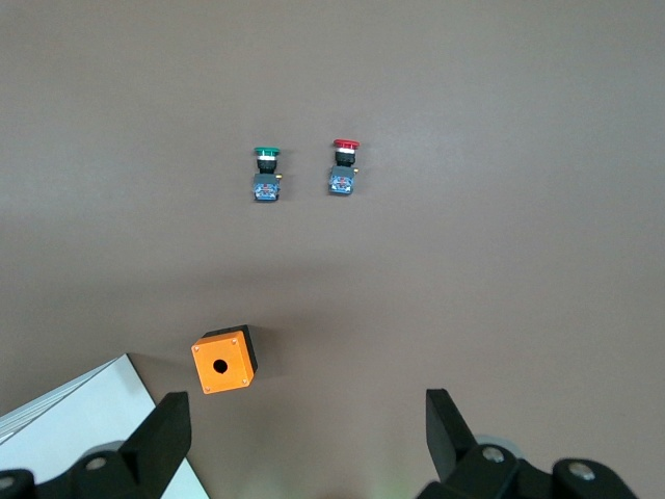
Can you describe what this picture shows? Two small push-button switches, one green and one red, lie on a plain grey surface with an orange and black box that has a hole in it, a white object at the lower left, and black gripper fingers at the bottom edge.
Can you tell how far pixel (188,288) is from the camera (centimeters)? 64.7
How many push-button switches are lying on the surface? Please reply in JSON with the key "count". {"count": 2}
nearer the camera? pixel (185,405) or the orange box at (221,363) pixel (185,405)
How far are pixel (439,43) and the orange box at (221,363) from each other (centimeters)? 57.5
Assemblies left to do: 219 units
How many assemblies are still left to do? There are 219 units left to do.
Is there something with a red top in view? Yes, there is.
